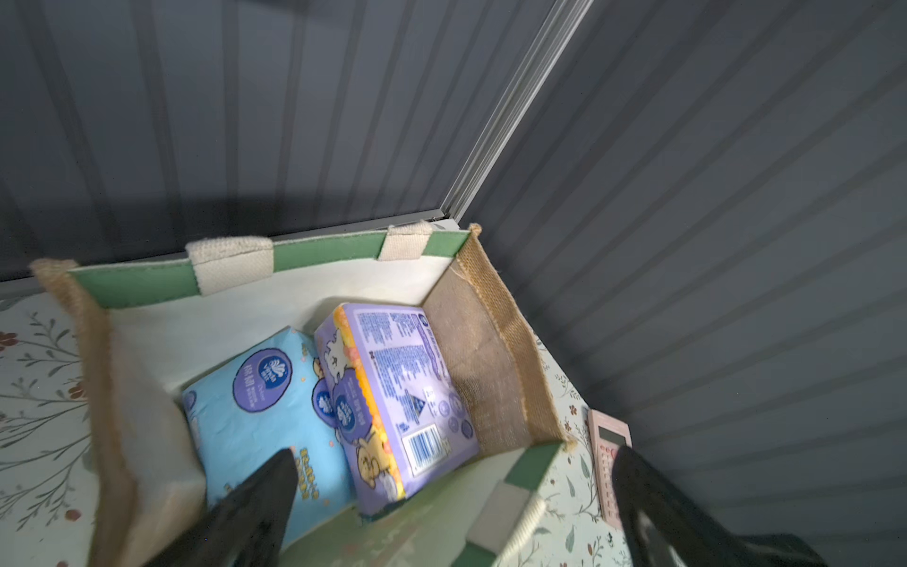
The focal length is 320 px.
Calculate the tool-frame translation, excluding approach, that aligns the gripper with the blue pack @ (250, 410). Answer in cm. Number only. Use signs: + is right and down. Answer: (-14.7, 9.4)
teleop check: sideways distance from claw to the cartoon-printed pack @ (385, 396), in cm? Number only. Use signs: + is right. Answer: -4.8
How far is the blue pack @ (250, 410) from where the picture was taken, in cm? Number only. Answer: 23.1
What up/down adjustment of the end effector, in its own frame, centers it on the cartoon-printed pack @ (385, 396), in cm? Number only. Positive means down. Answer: 8.1
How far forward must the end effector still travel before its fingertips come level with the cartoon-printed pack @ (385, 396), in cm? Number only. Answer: 10.4
